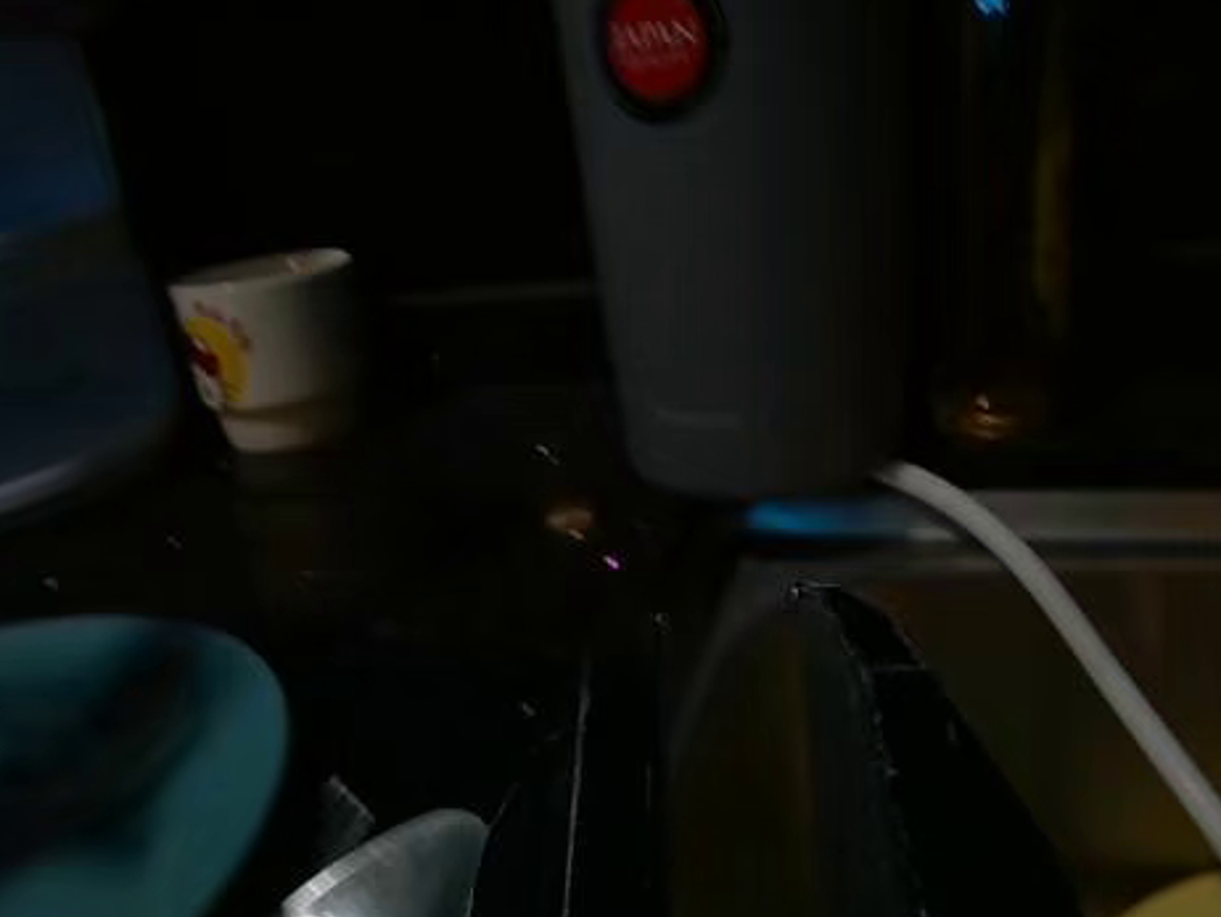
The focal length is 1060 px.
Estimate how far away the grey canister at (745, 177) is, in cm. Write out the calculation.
Actual size ≈ 11.1 cm
Edges: (582, 177), (910, 177)
Apparent size = 910 − 582 = 328 px
Distance from the camera = focal length × actual size / apparent size = 1060 × 11.1 / 328 = 35.9 cm
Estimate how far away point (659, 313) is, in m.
0.366
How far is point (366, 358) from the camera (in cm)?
50.9
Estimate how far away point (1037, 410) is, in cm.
40.2
